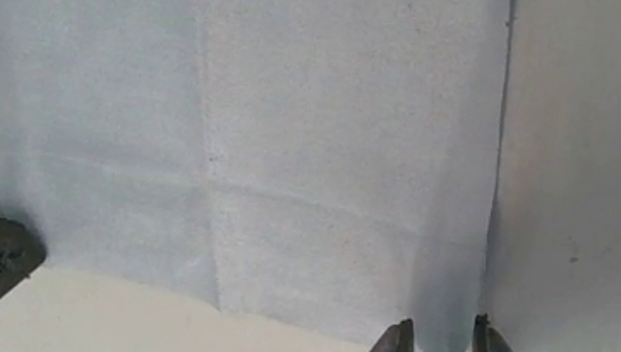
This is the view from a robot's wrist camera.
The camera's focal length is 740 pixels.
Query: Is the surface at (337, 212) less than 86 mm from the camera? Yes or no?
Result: no
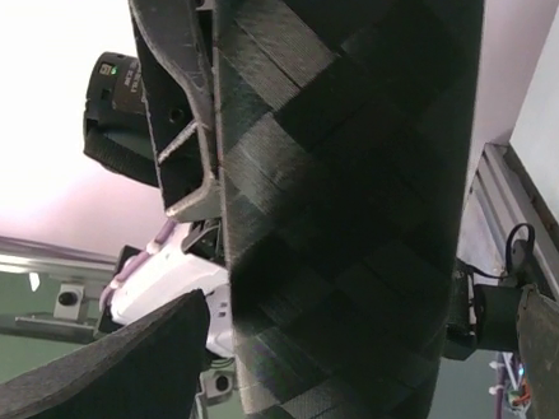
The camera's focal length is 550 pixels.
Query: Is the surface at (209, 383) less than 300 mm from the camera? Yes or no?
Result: no
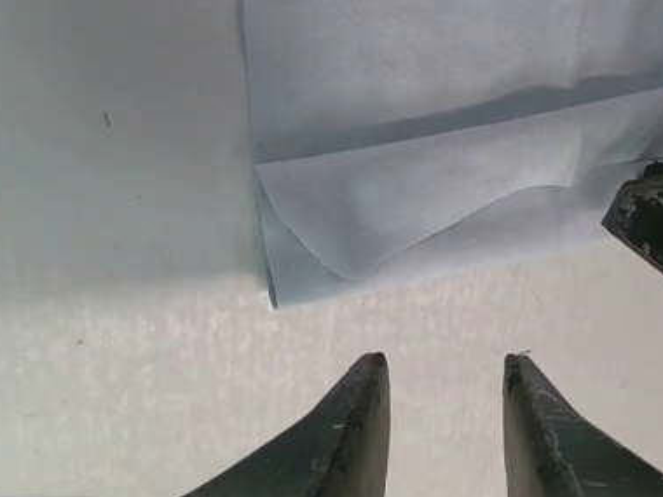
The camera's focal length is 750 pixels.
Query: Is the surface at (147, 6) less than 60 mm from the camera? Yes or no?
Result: no
